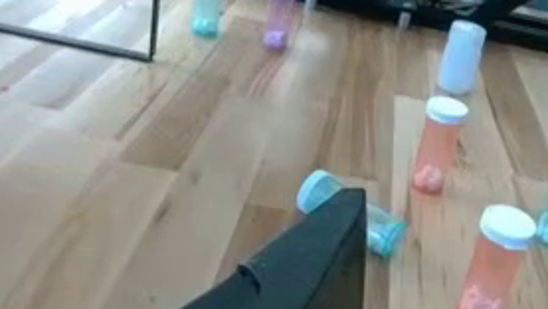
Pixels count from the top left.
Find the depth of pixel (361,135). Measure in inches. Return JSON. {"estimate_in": 19}
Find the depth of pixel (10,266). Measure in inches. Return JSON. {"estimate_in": 13}
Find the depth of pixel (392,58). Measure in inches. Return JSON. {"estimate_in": 24}
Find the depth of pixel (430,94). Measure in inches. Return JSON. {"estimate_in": 22}
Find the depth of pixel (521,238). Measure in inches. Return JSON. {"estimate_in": 11}
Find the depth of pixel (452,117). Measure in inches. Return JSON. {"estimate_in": 15}
